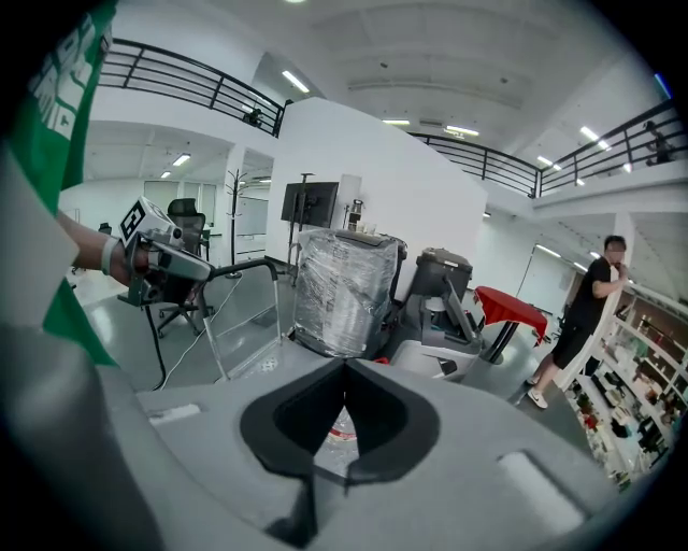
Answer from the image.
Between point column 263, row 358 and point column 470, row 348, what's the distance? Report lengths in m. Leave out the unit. 1.32
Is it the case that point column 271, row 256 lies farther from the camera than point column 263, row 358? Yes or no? yes
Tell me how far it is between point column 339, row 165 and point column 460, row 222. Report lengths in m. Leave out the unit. 2.10
